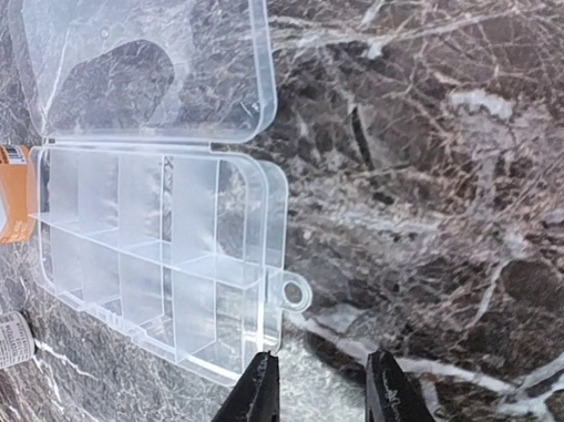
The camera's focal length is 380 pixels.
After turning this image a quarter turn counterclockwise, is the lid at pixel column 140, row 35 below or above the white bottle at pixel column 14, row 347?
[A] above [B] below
A
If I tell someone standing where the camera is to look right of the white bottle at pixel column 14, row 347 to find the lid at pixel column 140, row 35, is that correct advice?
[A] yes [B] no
A
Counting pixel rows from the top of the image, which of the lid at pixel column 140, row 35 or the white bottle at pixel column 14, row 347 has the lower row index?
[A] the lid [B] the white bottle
A
